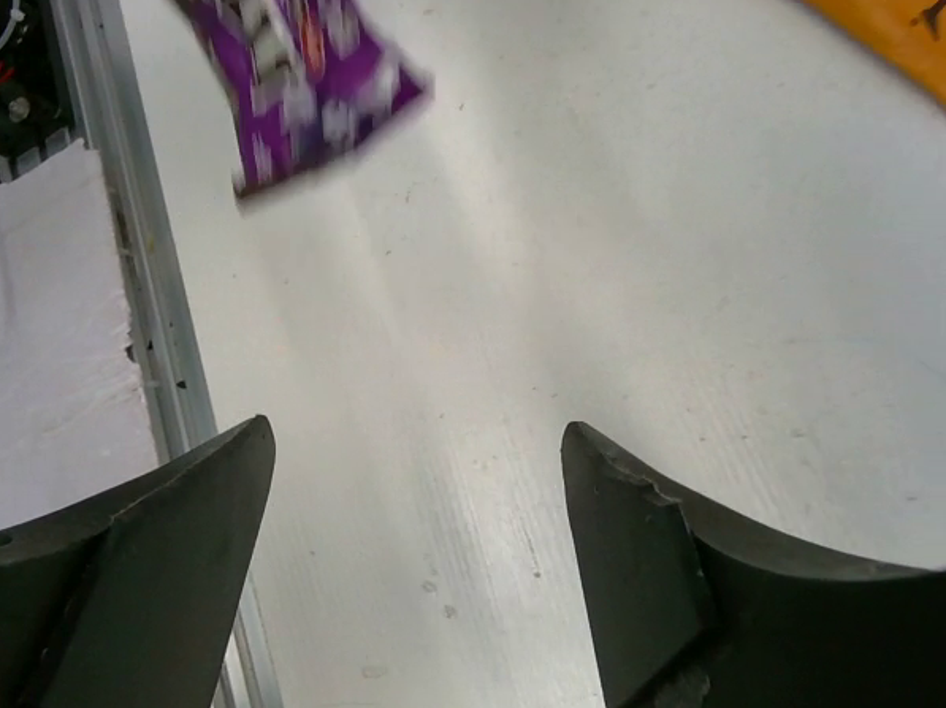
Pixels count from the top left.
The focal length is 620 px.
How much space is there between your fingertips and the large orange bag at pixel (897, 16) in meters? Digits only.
0.285

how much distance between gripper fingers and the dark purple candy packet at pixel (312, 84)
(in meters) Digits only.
0.099

